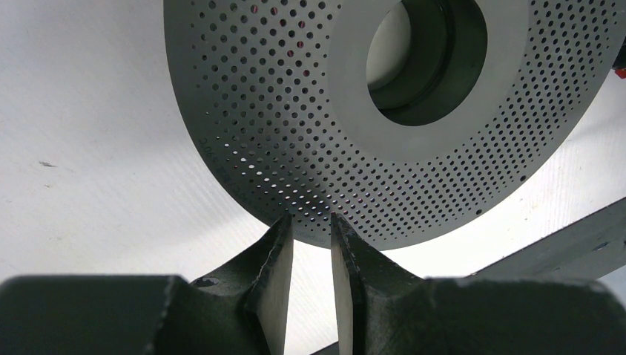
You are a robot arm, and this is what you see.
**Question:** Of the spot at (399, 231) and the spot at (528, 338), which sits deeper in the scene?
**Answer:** spot at (399, 231)

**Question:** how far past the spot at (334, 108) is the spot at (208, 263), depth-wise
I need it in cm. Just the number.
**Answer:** 9.8

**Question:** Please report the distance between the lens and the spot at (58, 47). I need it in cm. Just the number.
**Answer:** 15.6

